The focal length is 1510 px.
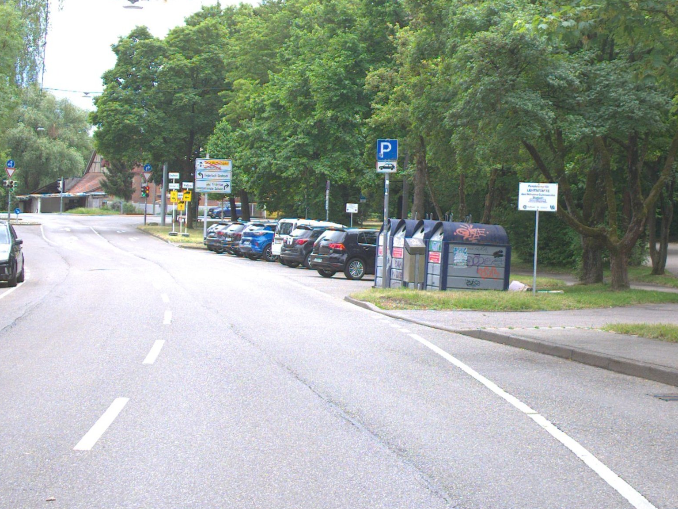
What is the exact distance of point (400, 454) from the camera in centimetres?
1018

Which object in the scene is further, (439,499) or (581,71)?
(581,71)

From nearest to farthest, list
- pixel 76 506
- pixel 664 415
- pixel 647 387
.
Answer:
pixel 76 506, pixel 664 415, pixel 647 387

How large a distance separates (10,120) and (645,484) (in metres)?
51.3

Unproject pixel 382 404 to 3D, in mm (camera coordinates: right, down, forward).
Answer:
(368, 1268, 12875)

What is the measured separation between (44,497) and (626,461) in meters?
3.82

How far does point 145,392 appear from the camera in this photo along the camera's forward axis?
44.6 feet

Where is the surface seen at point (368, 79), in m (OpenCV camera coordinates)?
(1.05, -6.23, 54.46)

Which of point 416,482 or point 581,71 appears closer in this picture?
point 416,482

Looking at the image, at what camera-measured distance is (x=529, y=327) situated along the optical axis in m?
21.3

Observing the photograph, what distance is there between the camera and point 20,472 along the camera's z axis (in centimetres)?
936

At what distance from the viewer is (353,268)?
137ft

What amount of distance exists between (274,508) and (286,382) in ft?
20.6

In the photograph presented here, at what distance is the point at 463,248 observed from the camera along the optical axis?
3112 cm

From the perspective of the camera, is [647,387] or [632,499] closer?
[632,499]

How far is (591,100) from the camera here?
29187 mm

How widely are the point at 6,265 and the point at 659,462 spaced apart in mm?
27581

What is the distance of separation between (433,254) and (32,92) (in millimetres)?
31080

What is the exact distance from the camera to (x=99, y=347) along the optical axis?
18.3m

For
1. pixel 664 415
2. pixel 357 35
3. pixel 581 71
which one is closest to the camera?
pixel 664 415

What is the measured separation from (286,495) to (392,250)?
26328 millimetres

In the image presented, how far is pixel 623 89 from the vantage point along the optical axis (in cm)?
2930

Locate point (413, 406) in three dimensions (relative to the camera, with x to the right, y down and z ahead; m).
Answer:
(0.63, 1.27, 12.75)
